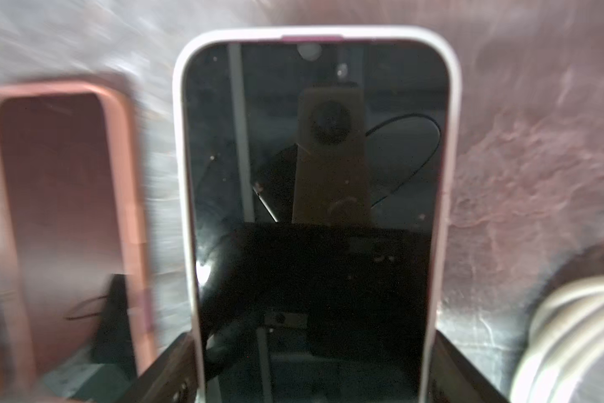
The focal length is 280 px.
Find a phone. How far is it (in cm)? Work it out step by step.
Pixel: (58, 127)
Edges: (51, 80), (83, 399)
Span in pixels = √((83 - 51)² + (399 - 80)²) = 321 px
Actual span ≈ 15.8 cm
Depth = focal length · actual span / span in pixels = 280 · 15.8 / 321 = 13.8 cm
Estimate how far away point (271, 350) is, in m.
0.087
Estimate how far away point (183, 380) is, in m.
0.082
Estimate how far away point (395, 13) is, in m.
0.109
